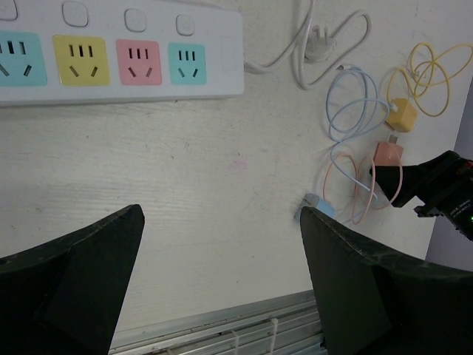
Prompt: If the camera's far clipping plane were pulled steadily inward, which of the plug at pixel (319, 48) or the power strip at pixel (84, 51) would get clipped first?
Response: the plug

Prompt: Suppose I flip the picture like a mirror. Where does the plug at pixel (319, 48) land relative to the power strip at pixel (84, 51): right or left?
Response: left

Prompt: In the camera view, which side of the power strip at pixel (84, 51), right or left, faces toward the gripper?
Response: right

